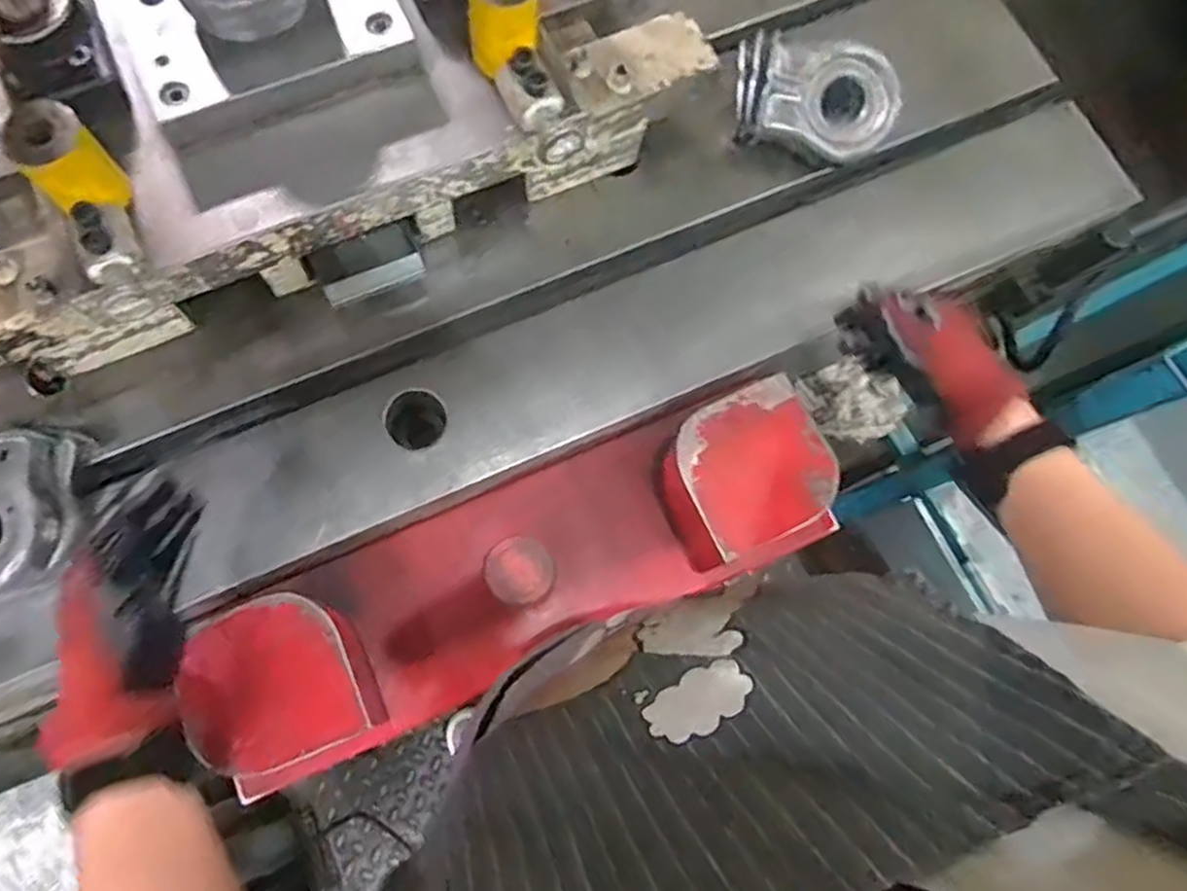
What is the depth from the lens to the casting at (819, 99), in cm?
66.0
